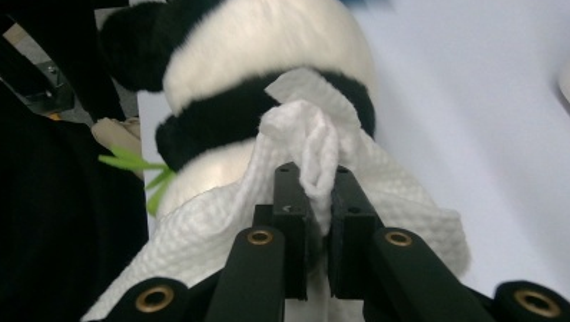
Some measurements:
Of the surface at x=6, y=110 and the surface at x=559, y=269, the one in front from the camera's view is the surface at x=559, y=269.
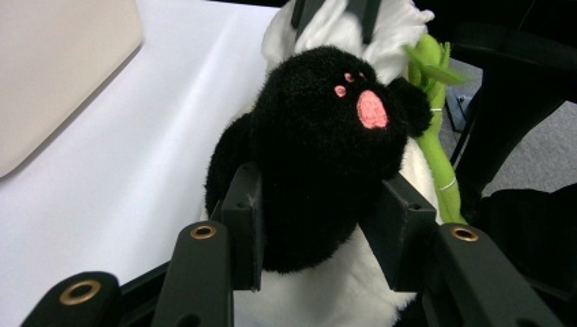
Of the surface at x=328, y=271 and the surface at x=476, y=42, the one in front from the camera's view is the surface at x=328, y=271.
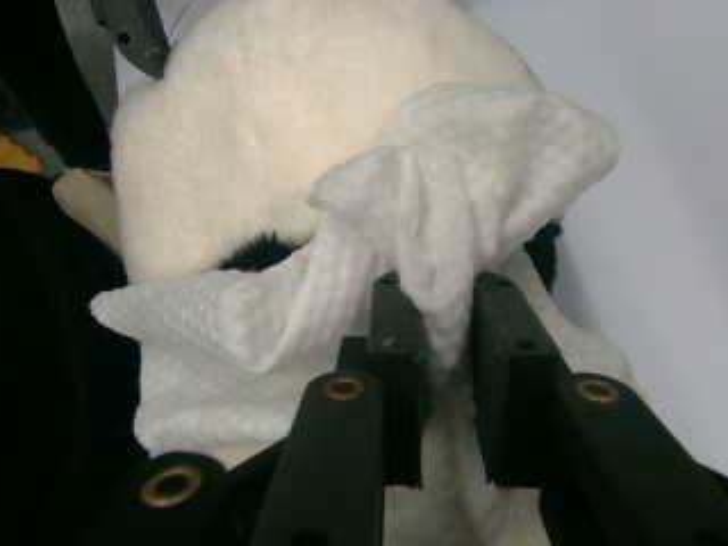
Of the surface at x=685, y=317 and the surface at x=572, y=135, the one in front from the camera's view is the surface at x=572, y=135.
